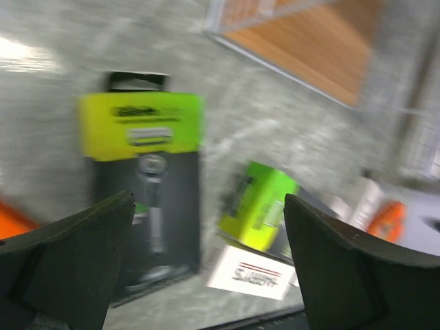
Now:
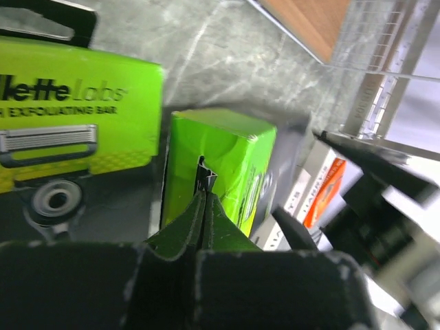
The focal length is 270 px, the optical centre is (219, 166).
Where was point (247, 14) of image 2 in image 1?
[269, 75]
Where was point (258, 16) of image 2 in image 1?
[279, 76]
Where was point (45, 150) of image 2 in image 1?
[145, 138]
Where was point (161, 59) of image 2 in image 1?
[209, 104]
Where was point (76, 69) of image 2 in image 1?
[162, 102]
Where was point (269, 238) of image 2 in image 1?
hidden
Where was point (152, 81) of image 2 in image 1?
[197, 109]
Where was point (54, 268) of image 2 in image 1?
on the gripper
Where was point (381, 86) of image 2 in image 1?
[416, 124]
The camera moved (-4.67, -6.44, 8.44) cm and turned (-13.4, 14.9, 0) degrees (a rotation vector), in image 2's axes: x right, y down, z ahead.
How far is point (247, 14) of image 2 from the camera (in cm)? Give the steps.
Match in image 1: (269, 75)
Lens distortion: small
Corrected for the turn = (269, 75) rotated by (13.4, -14.9, 0) degrees = (200, -1)
Shift in x = 200 - 247 = -47 px
Pixels from centre = 200 - 219 = -19 px
Depth = (focal length * move right - pixels from centre * move ahead) / shift = (270 * (-4.67) - (-19) * 8.44) / (-47) = (-1260.9 - (-160.36)) / (-47) = -1100.54 / (-47) = 23.4 cm
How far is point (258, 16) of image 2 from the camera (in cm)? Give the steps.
Match in image 1: (279, 76)
Lens distortion: small
Corrected for the turn = (279, 76) rotated by (13.4, -14.9, 0) degrees = (210, 2)
Shift in x = 210 - 258 = -48 px
Pixels from centre = 210 - 219 = -9 px
Depth = (focal length * move right - pixels from centre * move ahead) / shift = (270 * (-4.67) - (-9) * 8.44) / (-48) = (-1260.9 - (-75.96)) / (-48) = -1184.94 / (-48) = 24.7 cm
